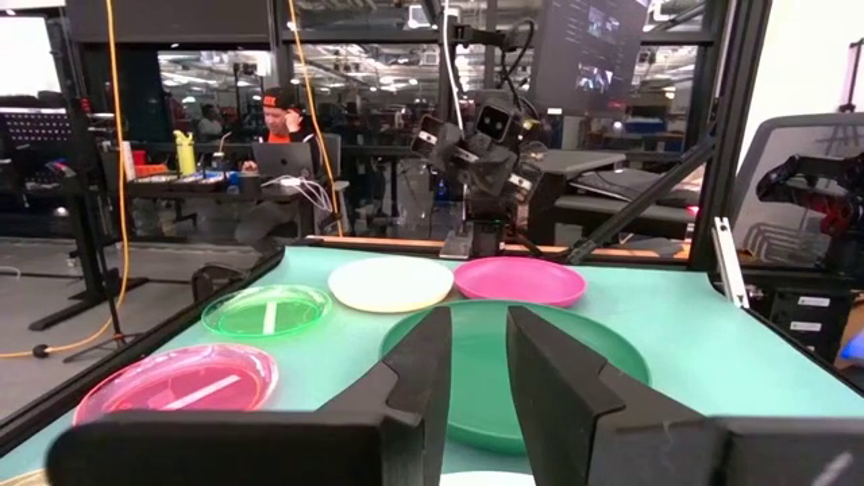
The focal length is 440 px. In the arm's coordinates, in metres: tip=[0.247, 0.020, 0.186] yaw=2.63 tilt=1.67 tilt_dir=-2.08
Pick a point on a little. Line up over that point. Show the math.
Little: at (481, 392)
Going straight down, the gripper lands: below the picture
Offset right in the picture ≈ 0.038 m
Offset up in the picture ≈ 0.257 m
Picture right, in the arm's axes = (cos(yaw), sin(yaw)) = (cos(2.63), sin(2.63)) = (-0.872, 0.490)
Picture up, in the arm's axes = (-sin(yaw), cos(yaw)) = (-0.490, -0.872)
Move = offset right · picture right + offset up · picture up = 0.038 · (-0.872, 0.490) + 0.257 · (-0.490, -0.872) = (-0.159, -0.205) m
New position = tip + move = (0.247, 0.020) + (-0.159, -0.205) = (0.088, -0.185) m
Length of the move = √((-0.159)² + (-0.205)²) = 0.259 m
Already lined up (within 0.02 m)? 0.259 ≥ 0.02, so no
